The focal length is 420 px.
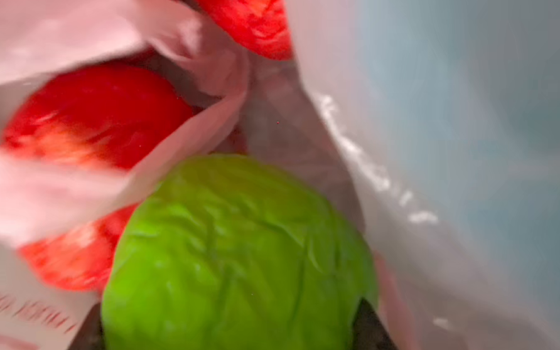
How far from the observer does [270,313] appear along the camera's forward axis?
0.082 metres

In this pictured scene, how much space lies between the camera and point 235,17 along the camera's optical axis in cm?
11.6

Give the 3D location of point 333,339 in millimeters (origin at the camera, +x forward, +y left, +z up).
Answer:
(87, -9, -27)

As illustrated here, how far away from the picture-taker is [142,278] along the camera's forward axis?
0.083 metres

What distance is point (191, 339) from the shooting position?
8.0cm

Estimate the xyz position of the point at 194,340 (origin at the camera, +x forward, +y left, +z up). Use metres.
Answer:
(0.080, 0.016, -0.026)

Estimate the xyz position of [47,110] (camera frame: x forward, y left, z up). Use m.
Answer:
(0.110, 0.064, 0.016)

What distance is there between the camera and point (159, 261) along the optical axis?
83 millimetres

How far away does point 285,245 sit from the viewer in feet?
0.283

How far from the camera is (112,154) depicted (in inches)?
4.35

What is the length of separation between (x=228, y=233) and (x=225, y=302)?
0.011m

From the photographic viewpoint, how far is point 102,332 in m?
0.087

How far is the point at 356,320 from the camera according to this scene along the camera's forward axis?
0.309 ft
